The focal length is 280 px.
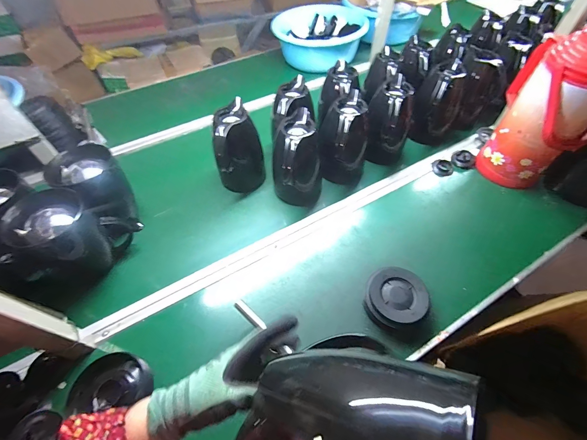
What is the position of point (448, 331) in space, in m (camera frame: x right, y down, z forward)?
(0.293, 0.211, 0.535)

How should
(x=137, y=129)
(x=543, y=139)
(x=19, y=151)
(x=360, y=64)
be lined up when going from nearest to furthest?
(x=543, y=139)
(x=19, y=151)
(x=137, y=129)
(x=360, y=64)

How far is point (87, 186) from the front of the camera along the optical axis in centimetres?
55.5

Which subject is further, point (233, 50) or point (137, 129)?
point (233, 50)

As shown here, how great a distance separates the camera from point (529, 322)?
2.607 ft

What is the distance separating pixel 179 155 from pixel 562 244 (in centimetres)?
102.2

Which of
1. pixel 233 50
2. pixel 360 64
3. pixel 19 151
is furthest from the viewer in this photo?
pixel 233 50

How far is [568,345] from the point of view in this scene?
734mm

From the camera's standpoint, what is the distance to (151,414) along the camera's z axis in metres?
0.30

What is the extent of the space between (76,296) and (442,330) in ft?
2.44

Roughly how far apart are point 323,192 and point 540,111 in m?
0.49

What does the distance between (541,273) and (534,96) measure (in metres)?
0.80

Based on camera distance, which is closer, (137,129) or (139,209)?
(139,209)

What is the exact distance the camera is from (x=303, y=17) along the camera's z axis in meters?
1.09

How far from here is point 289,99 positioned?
26.18 inches

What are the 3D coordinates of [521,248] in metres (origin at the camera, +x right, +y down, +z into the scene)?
(0.523, 0.066, 0.650)

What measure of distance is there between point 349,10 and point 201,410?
50.50 inches

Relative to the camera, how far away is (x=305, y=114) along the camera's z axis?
634 mm

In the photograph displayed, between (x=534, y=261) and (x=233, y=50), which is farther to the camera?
(x=233, y=50)

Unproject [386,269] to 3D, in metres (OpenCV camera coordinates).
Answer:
(0.184, 0.098, 0.558)

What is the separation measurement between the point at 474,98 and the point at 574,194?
13.87 inches

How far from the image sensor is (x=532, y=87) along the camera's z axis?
0.62m

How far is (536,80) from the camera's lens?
60.5cm
